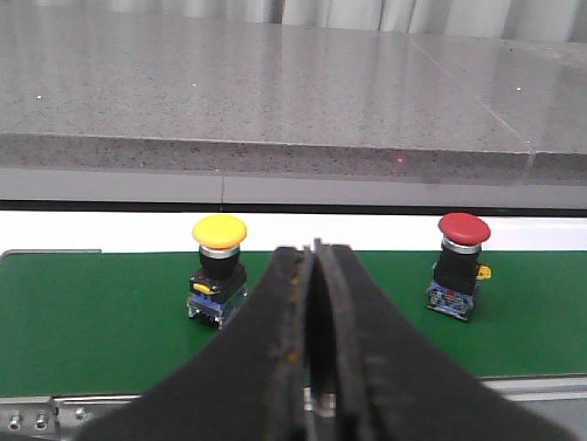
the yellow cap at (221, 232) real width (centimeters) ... 4
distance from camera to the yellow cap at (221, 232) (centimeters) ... 40
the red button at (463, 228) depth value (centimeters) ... 43
